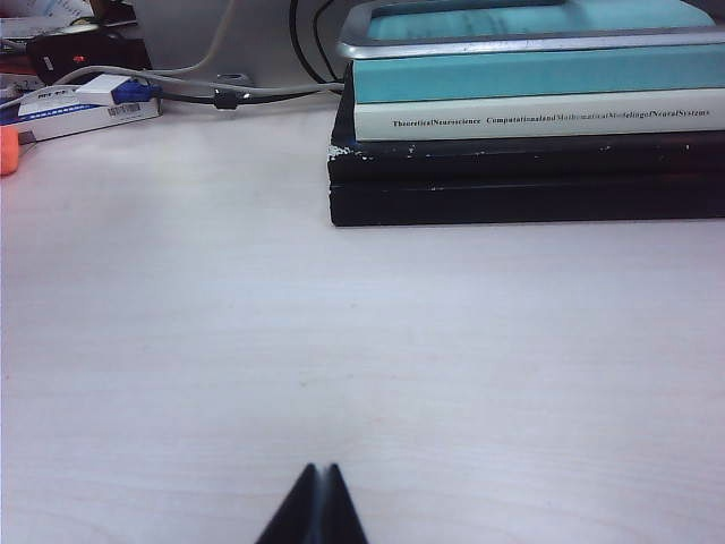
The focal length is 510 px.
What is the depth value of the spot at (683, 435)? Report lengths in centimetres. No need to be exact.
Answer: 22
What is the depth value of the spot at (113, 198)? Report lengths in centimetres. No need to be exact.
Answer: 42
What is the depth value of the spot at (598, 381)? Report lengths in centimetres. No need to be exact.
Answer: 25
What is the depth value of the spot at (534, 262)? Report lengths in centimetres. No need to be exact.
Answer: 32
